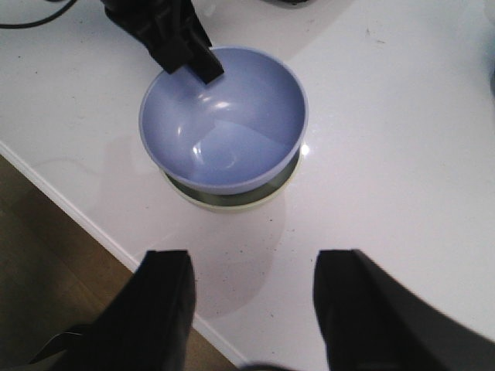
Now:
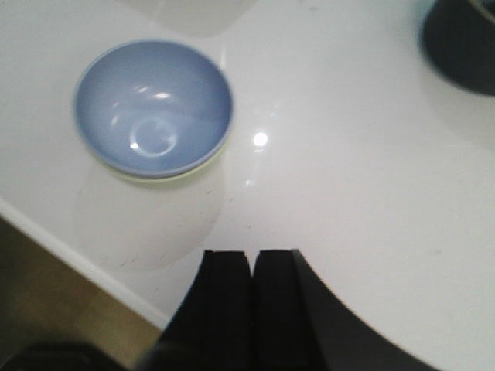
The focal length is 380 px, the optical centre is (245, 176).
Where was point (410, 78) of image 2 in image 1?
[481, 118]
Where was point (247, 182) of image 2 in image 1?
[309, 213]
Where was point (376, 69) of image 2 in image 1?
[446, 107]
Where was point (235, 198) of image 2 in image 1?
[296, 228]
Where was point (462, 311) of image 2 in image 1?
out of view
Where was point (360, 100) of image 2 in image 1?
[428, 137]
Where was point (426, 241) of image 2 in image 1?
out of view
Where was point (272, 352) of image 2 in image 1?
on the gripper
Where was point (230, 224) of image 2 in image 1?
[291, 254]
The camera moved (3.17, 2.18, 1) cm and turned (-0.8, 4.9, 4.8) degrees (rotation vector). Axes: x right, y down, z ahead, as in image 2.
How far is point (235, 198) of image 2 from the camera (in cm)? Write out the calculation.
Match in image 1: (296, 228)
Lens distortion: small
Without the rotation = (296, 228) rotated by (0.8, -4.9, -4.8) degrees = (267, 219)
Parallax in x = 267 - 235 = 32 px
Pixels from centre = 267 - 245 = 22 px
Depth = (focal length × move right - pixels from centre × move ahead) / parallax = (380 × 3.17 - 22 × 1) / 32 = (1204.6 - 22) / 32 = 1182.6 / 32 = 37.0 cm
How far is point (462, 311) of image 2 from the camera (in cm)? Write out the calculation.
Match in image 1: out of view, so can't triangulate
Estimated depth ≈ 33.2 cm
